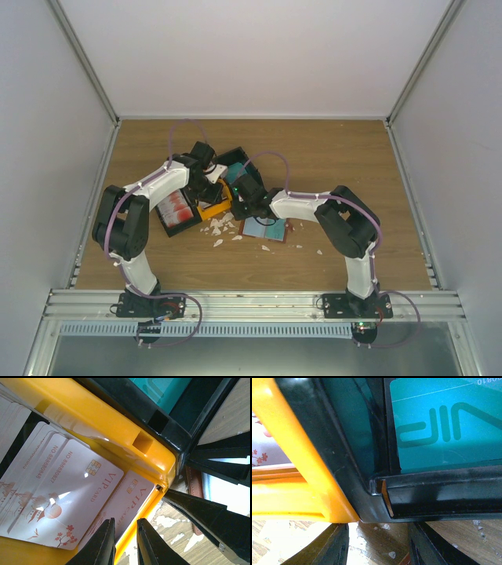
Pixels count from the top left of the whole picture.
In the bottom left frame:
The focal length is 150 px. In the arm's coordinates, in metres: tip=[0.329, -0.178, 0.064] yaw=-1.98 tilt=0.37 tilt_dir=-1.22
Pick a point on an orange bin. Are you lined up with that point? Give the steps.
Orange bin: pixel (117, 436)
Spot straight below the gripper: (121, 520)
Error right in the image ≈ -0.010 m
Error up in the image ≈ 0.055 m
Image right, in the arm's axes = (cos(yaw), sin(yaw)) = (cos(-1.98), sin(-1.98)) = (-0.398, -0.917)
Image up, in the arm's axes = (-sin(yaw), cos(yaw)) = (0.917, -0.398)
Move = error right × image right + error up × image up = -0.010 × (-0.398, -0.917) + 0.055 × (0.917, -0.398) = (0.054, -0.013) m
New position = tip + move = (0.329, -0.178) + (0.054, -0.013) = (0.383, -0.191) m
Length of the move = √(0.054² + (-0.013)²) = 0.056 m
Lined up (within 0.02 m)? 0.056 ≥ 0.02, so no
